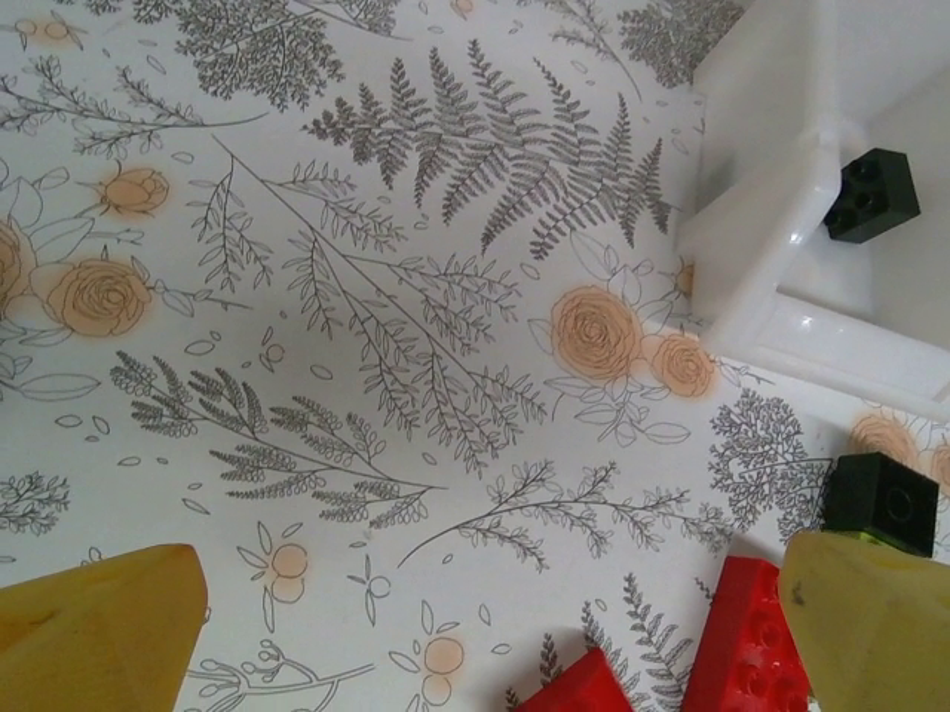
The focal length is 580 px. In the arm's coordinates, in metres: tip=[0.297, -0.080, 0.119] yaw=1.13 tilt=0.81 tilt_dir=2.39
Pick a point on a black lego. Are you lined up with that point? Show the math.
Black lego: pixel (882, 502)
Spot straight below the gripper: (391, 556)
Gap right in the picture ~ 0.185 m
Gap up in the picture ~ 0.016 m
Picture right, in the arm's axes = (cos(yaw), sin(yaw)) = (cos(1.13), sin(1.13)) = (0.427, 0.904)
Picture up, in the arm's axes = (-sin(yaw), cos(yaw)) = (-0.904, 0.427)
Move = gap right * picture right + gap up * picture up = 0.185 * (0.427, 0.904) + 0.016 * (-0.904, 0.427) = (0.065, 0.174) m
New position = tip + move = (0.297, -0.080) + (0.065, 0.174) = (0.362, 0.094) m
Length of the move = sqrt(0.065**2 + 0.174**2) = 0.186 m
Lined up (within 0.02 m)? 0.186 >= 0.02, so no
